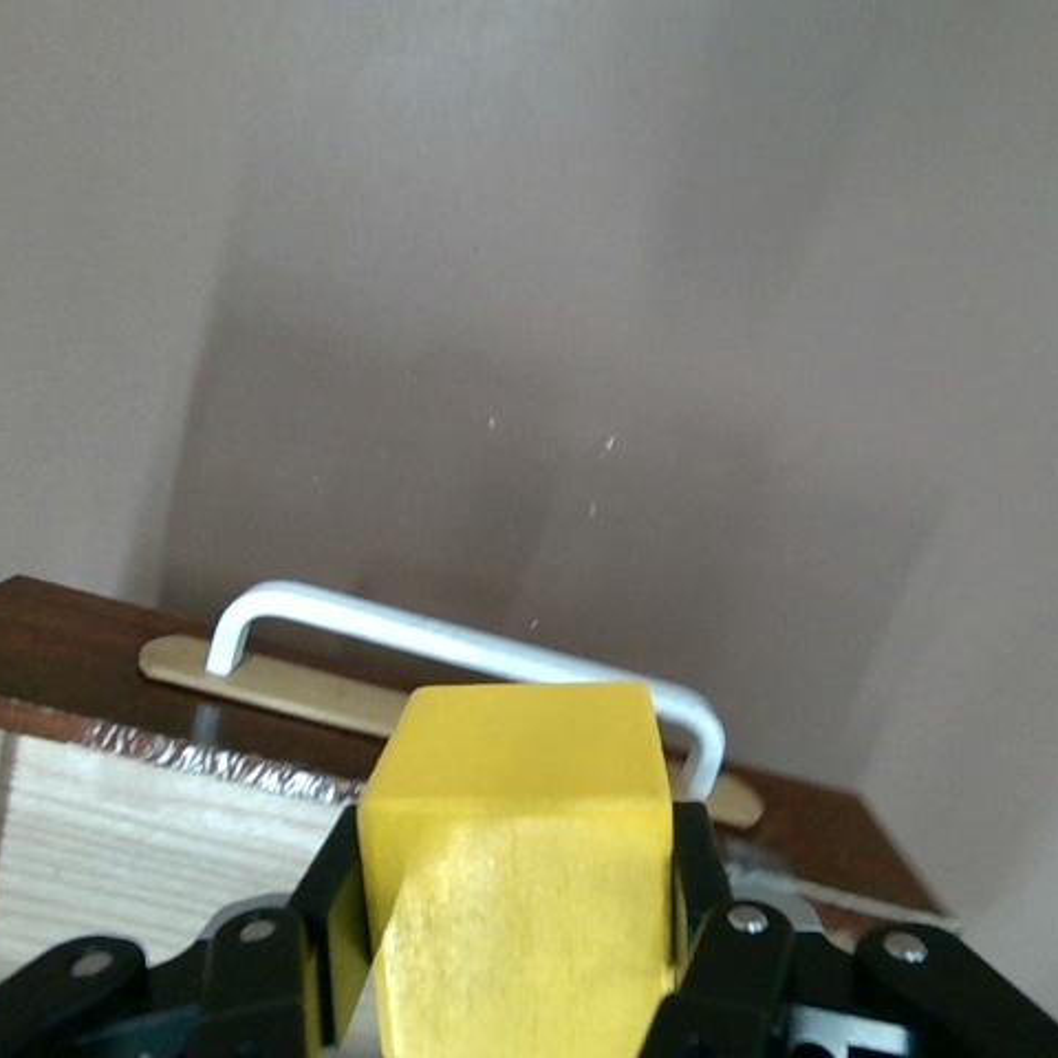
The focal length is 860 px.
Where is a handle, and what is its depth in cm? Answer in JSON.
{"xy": [426, 638], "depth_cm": 26.4}
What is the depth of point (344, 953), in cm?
12.8
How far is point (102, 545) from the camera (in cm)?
39.9
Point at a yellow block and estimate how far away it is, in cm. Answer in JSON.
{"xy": [514, 805], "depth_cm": 13.2}
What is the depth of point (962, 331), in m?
0.393
